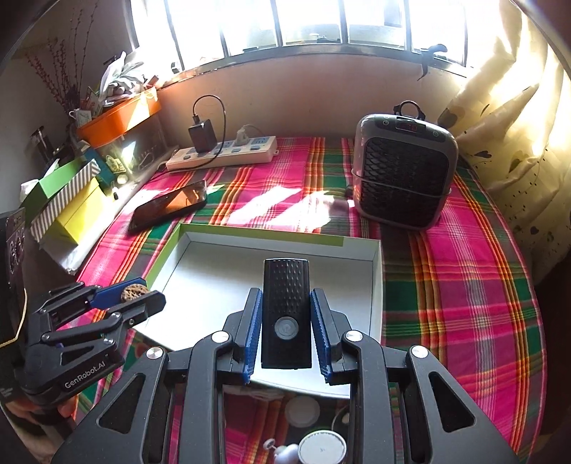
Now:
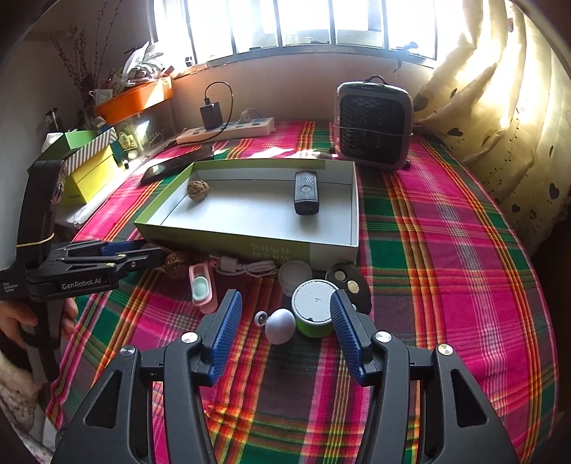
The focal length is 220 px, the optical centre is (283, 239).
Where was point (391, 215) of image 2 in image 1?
[415, 310]
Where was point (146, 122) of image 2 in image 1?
[133, 143]
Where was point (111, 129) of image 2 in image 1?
[92, 161]
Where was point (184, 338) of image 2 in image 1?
on the gripper
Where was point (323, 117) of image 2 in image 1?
[334, 131]
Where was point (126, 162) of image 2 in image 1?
[115, 191]
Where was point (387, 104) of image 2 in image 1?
[428, 154]
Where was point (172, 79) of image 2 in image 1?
[158, 89]
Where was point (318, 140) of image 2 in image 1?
[330, 173]
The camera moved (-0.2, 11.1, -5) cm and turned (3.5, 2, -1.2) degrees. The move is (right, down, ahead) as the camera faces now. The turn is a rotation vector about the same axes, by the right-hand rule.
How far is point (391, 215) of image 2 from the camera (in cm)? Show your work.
Match in image 1: (415, 310)
Lens distortion: too large to triangulate
Depth ≈ 23.4 cm
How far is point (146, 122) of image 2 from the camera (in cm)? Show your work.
Match in image 1: (133, 143)
Lens distortion: too large to triangulate
Depth ≈ 49.0 cm
